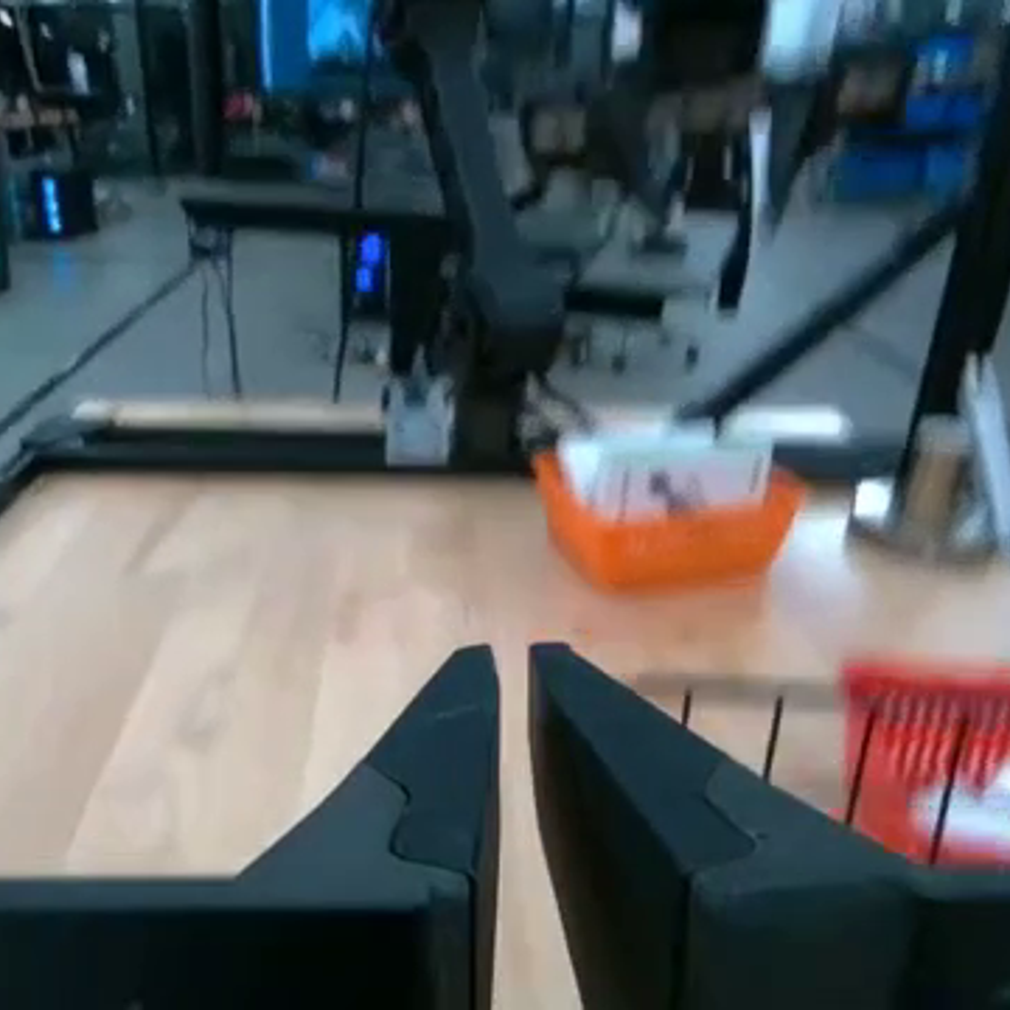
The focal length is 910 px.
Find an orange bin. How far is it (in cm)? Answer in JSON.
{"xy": [714, 545], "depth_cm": 57.0}
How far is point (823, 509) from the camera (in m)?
0.690
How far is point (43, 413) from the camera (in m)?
3.213
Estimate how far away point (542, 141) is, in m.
0.467
